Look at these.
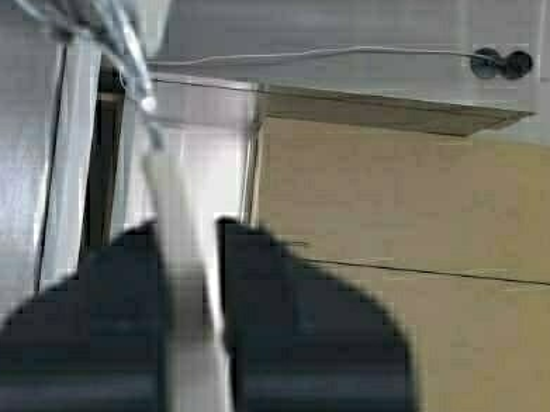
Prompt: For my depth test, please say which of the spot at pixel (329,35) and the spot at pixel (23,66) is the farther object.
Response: The spot at pixel (329,35), it's more distant.

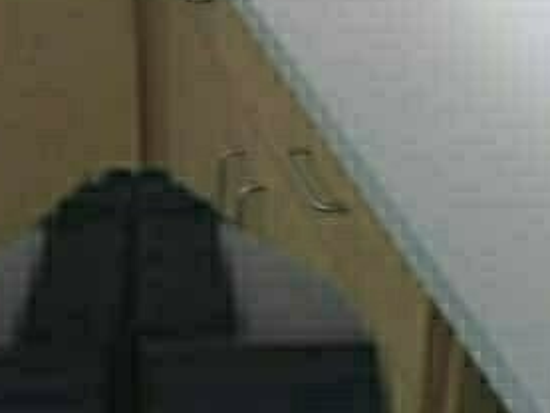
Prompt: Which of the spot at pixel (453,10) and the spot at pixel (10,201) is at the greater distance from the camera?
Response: That would be the spot at pixel (10,201).

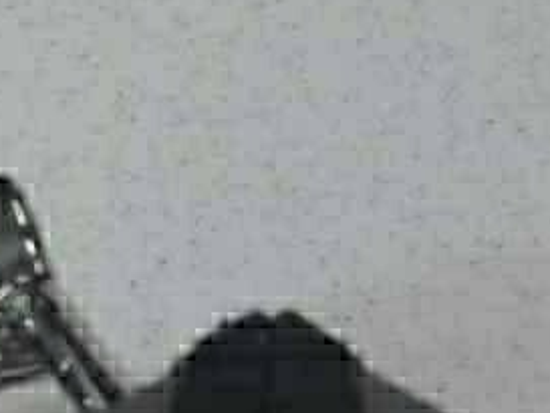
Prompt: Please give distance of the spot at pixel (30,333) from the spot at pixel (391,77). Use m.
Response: It's about 0.24 m.

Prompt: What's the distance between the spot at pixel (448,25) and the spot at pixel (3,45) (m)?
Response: About 0.15 m.

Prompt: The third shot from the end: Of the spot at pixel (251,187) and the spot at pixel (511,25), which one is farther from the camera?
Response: Looks like the spot at pixel (251,187).

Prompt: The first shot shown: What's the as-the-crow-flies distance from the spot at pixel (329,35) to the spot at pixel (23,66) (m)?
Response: roughly 0.99 m

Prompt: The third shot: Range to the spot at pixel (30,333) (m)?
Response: Approximately 0.21 m.

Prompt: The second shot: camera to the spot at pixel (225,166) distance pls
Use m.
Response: Roughly 1.38 m from the viewpoint.

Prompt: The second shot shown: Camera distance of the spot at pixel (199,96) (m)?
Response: I'd estimate 1.44 m.

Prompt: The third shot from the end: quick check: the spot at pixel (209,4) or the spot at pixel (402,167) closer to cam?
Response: The spot at pixel (209,4), I think.

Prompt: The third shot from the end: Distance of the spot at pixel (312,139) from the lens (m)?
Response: About 1.90 m from the camera.

